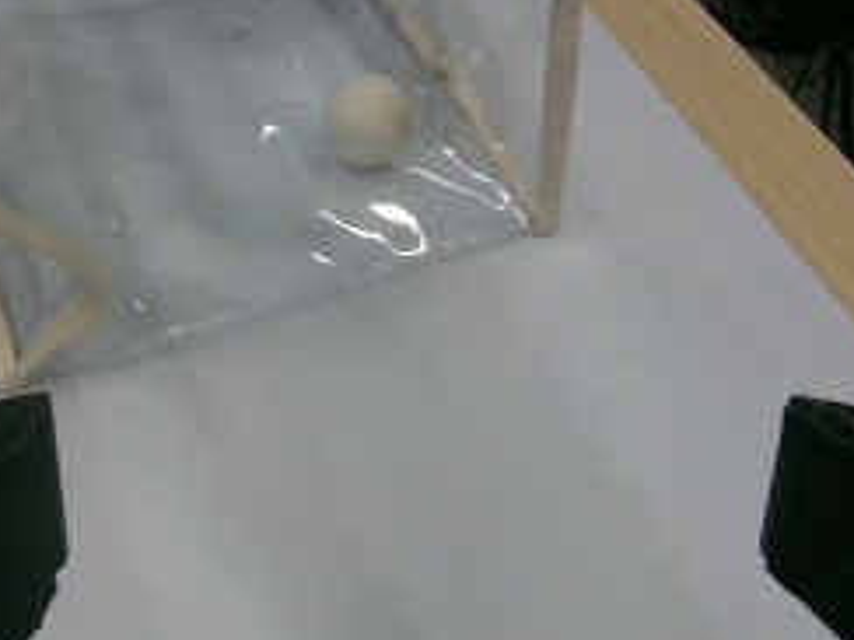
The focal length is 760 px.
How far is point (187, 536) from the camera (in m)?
0.269
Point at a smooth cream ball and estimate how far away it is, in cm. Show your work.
Pixel: (369, 113)
Edges: (327, 120), (411, 120)
Size in pixels = 411 - 327 = 84 px
True size ~ 4.1 cm
Distance = focal length * true size / size in pixels = 760 * 4.1 / 84 = 37.1 cm
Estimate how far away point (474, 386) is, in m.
0.308
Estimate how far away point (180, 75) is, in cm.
37.4
